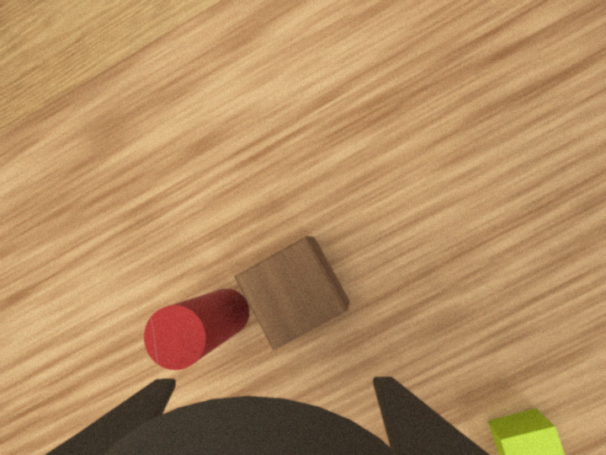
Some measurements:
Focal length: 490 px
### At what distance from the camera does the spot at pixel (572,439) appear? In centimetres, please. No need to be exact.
~27 cm

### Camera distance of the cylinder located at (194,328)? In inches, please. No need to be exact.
~9 in

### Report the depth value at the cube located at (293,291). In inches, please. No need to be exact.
~10 in

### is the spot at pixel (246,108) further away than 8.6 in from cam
Yes

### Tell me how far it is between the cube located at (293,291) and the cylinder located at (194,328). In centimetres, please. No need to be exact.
~6 cm

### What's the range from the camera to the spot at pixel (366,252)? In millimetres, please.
~292 mm

